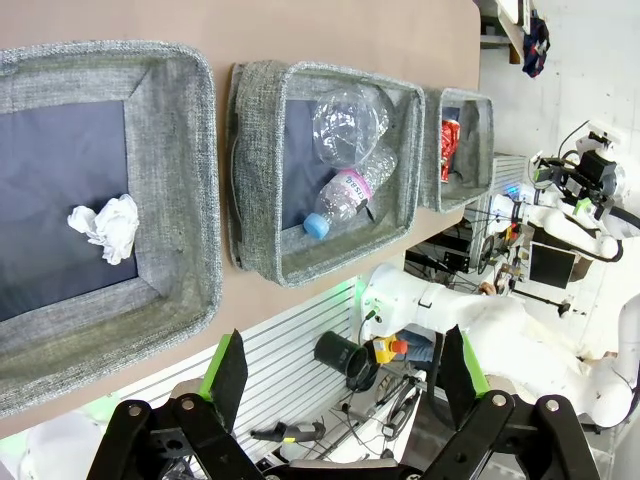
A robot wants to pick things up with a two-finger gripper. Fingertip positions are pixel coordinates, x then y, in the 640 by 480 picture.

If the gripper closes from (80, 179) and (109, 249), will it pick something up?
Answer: No

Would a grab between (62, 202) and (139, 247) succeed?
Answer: No

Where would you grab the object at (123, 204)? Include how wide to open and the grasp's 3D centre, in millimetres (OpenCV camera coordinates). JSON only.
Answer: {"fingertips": [[96, 184], [118, 270]], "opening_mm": 80, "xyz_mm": [-181, -13, 267]}

